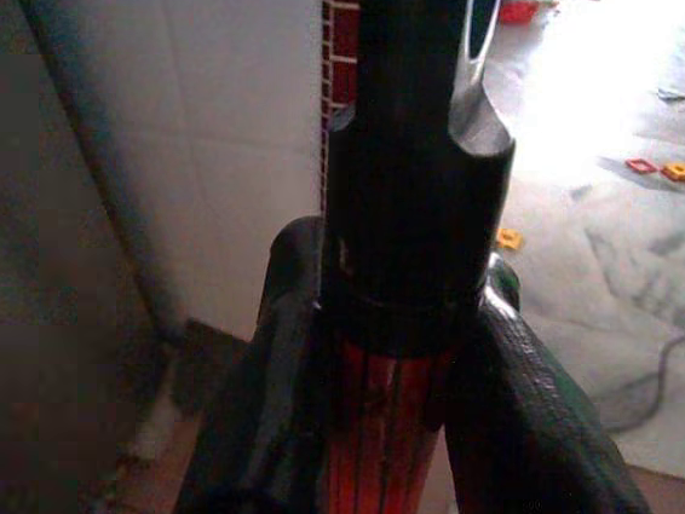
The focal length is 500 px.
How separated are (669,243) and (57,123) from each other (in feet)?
4.351

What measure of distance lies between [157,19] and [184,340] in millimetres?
516

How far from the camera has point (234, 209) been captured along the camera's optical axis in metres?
0.669

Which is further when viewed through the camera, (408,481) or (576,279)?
(576,279)

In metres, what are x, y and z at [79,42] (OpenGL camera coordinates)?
(-0.307, 0.250, -0.583)

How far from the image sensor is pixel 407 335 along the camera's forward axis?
6.9 cm

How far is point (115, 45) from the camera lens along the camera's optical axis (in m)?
0.570

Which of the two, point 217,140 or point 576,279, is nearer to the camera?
point 217,140

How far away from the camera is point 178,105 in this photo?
596 mm

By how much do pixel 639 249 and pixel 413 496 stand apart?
4.323 feet

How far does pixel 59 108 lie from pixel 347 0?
0.332m

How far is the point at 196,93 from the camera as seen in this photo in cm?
57.7

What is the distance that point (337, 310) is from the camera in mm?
72

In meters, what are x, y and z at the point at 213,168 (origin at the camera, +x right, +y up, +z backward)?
(-0.165, 0.113, -0.638)

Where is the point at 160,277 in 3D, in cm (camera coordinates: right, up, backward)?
(-30.2, -3.4, -82.4)

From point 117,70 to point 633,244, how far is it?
119.1cm

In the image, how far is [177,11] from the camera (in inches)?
20.59

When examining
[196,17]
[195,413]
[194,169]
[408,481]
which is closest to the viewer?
[408,481]

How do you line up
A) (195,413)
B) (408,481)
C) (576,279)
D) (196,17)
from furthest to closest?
(576,279)
(195,413)
(196,17)
(408,481)

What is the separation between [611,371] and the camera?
3.054 feet

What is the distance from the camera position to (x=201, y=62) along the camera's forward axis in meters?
0.551

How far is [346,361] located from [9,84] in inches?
21.55

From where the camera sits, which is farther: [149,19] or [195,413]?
[195,413]
